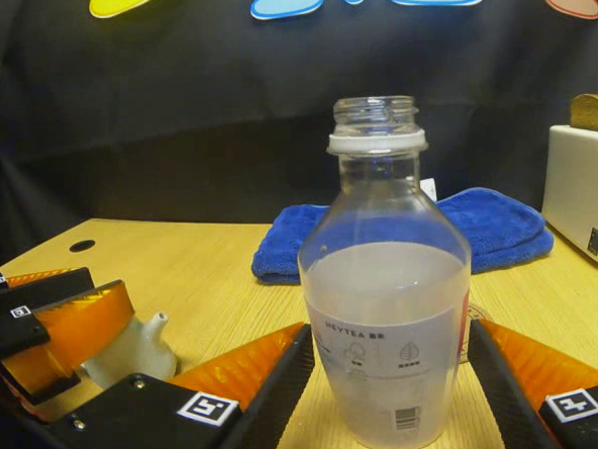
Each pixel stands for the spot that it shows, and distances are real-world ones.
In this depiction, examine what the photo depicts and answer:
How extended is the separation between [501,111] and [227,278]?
17.97 inches

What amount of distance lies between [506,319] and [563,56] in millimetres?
476

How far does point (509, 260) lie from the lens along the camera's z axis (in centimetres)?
29.4

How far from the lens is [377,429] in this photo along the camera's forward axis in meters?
0.120

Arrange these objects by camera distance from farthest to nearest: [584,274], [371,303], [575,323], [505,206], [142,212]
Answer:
1. [142,212]
2. [505,206]
3. [584,274]
4. [575,323]
5. [371,303]

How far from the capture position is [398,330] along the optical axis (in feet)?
0.288

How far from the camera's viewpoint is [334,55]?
38.9cm

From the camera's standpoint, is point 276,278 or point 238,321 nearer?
point 238,321

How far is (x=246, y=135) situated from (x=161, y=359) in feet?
1.210

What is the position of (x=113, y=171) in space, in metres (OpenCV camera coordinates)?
(-0.373, -0.099, 0.546)

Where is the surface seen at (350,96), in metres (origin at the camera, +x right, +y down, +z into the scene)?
(0.064, -0.200, 0.409)

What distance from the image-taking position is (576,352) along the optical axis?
15.7 cm

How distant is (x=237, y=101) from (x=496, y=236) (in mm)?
408

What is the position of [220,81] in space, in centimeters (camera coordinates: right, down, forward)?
(-13.2, -23.4, 43.4)

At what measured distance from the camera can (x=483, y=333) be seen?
0.115 m

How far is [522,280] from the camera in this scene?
0.268 m

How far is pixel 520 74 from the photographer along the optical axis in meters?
0.343

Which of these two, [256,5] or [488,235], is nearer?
[488,235]

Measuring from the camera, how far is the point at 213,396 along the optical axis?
0.086m

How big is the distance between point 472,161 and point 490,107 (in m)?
0.098

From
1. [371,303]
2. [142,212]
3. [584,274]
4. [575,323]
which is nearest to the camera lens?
[371,303]

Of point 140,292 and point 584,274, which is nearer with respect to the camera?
point 584,274
